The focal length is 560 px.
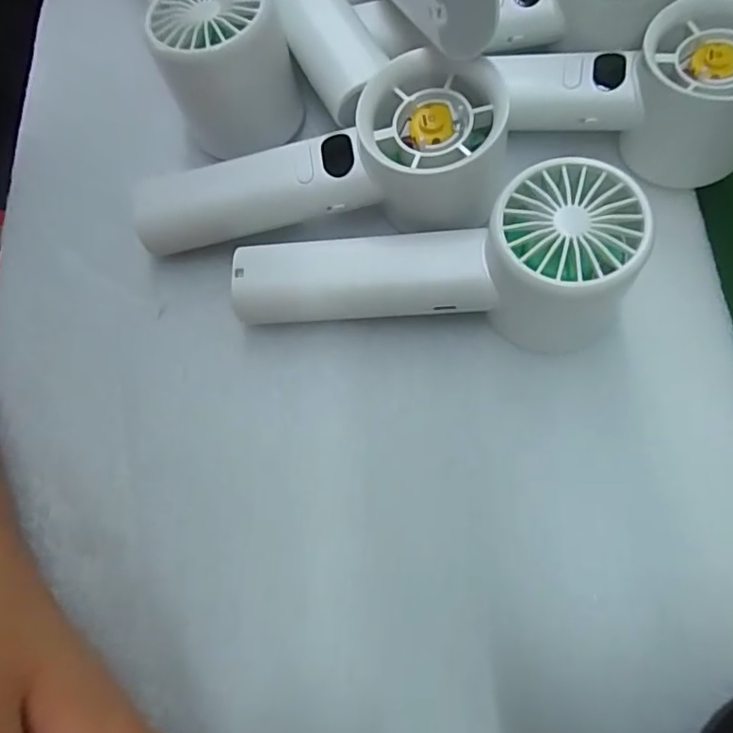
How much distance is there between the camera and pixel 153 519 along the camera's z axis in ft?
0.733

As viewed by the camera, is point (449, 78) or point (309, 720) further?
point (449, 78)

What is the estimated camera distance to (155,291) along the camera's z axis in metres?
0.249

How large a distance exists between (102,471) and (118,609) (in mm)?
54

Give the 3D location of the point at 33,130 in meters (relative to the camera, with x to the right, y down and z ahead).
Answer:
(-0.176, -0.125, 0.294)

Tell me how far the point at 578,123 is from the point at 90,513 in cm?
26.4

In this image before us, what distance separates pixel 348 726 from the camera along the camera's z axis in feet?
0.640

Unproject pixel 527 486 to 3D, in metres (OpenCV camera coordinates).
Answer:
(0.065, 0.049, 0.225)

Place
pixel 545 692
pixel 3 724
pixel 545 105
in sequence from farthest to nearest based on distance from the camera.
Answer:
1. pixel 545 105
2. pixel 545 692
3. pixel 3 724

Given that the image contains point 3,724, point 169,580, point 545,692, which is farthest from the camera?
point 169,580

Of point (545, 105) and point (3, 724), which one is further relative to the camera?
point (545, 105)

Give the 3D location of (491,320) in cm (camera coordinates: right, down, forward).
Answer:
(5.1, -1.9, 22.8)

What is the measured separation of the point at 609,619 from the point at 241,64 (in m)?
0.262

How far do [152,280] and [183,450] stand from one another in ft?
0.261

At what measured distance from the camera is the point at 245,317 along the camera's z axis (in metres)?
0.235

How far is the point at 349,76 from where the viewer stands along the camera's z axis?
23.0 cm

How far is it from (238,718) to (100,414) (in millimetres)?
129

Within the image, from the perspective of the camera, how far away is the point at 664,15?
22.8 cm

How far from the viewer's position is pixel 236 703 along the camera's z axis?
0.198m

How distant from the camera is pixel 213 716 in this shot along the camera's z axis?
0.639ft

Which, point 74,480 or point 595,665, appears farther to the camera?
point 74,480

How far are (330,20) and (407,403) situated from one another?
0.168 meters

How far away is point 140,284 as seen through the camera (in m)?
0.251
